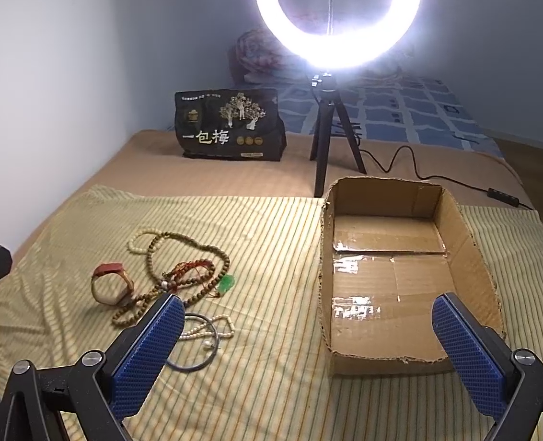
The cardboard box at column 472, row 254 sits 10.9 inches from the camera.
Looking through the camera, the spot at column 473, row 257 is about 10.8 inches away.
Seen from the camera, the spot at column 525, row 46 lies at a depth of 39.0 inches.
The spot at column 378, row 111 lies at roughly 33.5 inches from the camera.
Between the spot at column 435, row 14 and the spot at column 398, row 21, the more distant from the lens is the spot at column 435, row 14.
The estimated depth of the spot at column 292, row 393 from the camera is 9.5 inches.
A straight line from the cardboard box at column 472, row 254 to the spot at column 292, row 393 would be 9.7 inches long.
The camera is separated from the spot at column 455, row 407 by 7.7 inches.
